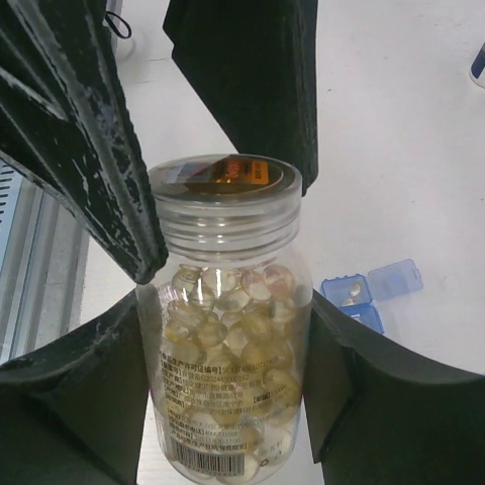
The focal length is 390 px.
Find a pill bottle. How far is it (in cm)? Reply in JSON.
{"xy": [223, 312], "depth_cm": 9.5}
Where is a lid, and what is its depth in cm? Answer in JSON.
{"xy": [221, 204], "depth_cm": 8.4}
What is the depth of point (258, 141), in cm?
11.9
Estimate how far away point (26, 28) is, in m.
0.07
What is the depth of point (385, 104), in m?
0.45
